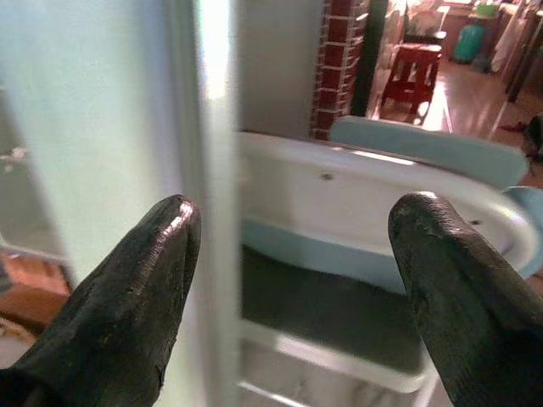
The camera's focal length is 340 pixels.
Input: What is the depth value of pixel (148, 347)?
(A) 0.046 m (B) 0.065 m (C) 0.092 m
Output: (B)
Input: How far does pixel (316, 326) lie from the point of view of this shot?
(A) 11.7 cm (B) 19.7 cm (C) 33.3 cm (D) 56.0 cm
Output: (D)
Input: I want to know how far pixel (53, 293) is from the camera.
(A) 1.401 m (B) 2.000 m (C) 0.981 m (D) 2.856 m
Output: (C)
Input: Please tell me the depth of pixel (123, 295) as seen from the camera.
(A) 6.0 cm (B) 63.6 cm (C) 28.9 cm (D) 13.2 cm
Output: (A)
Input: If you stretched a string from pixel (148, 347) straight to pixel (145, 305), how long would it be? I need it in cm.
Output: 0.9 cm
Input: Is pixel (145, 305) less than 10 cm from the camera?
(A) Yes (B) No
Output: (A)
